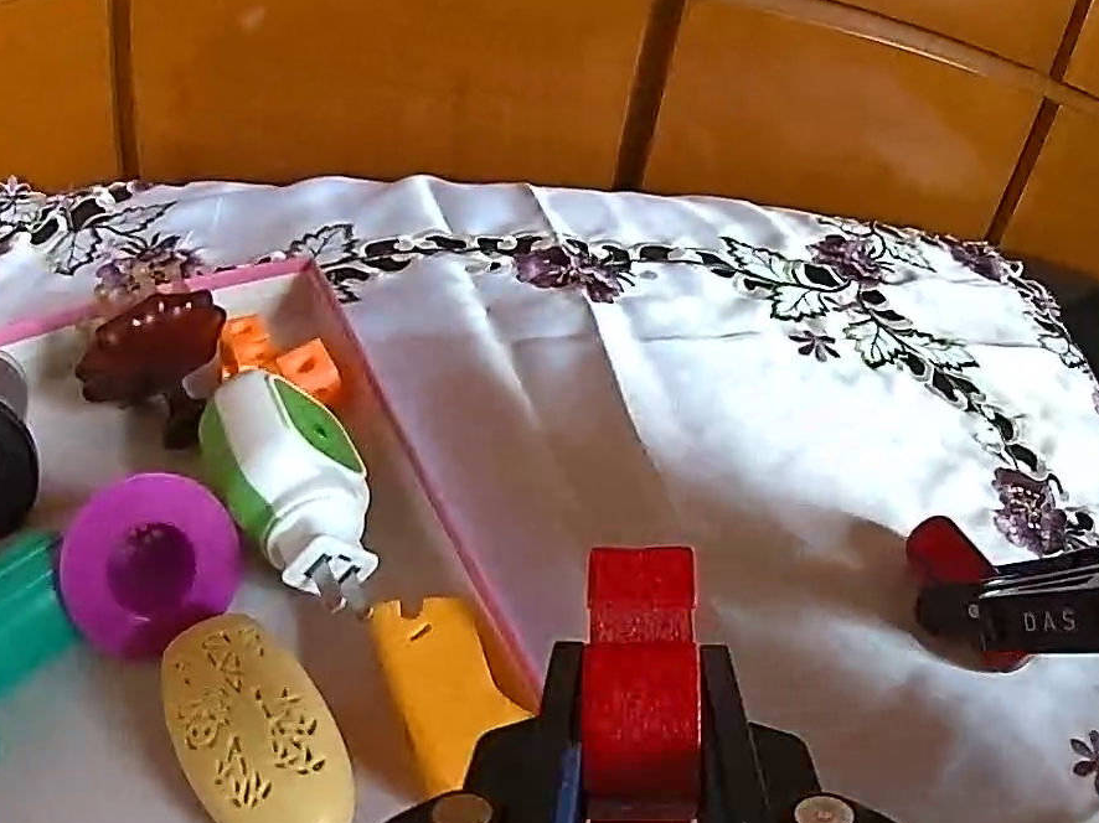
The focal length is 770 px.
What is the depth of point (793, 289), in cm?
45.8
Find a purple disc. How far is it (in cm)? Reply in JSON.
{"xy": [149, 564], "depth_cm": 19.2}
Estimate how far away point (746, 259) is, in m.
0.474
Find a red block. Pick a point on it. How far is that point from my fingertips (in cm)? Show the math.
Where the fingertips would meet: pixel (633, 665), depth ≈ 13.1 cm
Red block: pixel (639, 678), depth ≈ 9.8 cm
Ahead = object depth − fingertip depth = 9.8 − 13.1 = -3.3 cm
Right of the fingertips ≈ 0.1 cm
Down from the fingertips ≈ -0.7 cm
Distance = √(ahead² + right² + down²) = √((-3.3)² + 0.1² + (-0.7)²) = 3.4 cm
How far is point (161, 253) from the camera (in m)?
0.353
